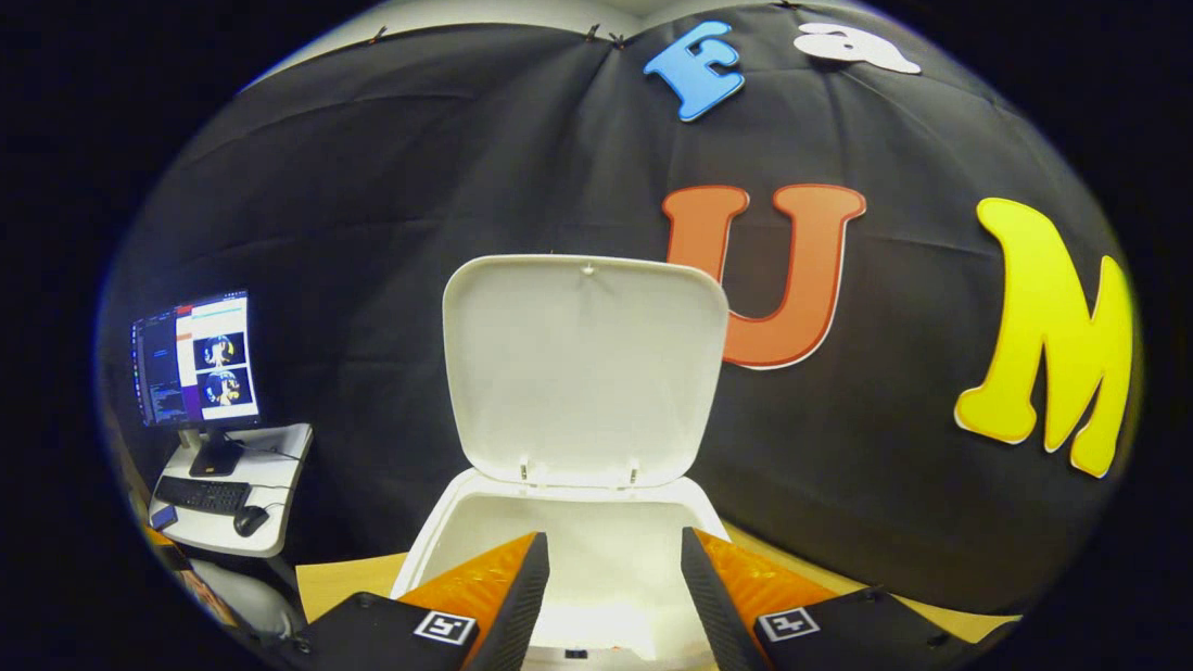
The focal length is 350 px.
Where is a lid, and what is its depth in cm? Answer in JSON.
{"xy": [583, 333], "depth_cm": 22.1}
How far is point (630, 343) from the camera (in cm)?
22.6
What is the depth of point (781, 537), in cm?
44.6
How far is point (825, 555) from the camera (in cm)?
39.4
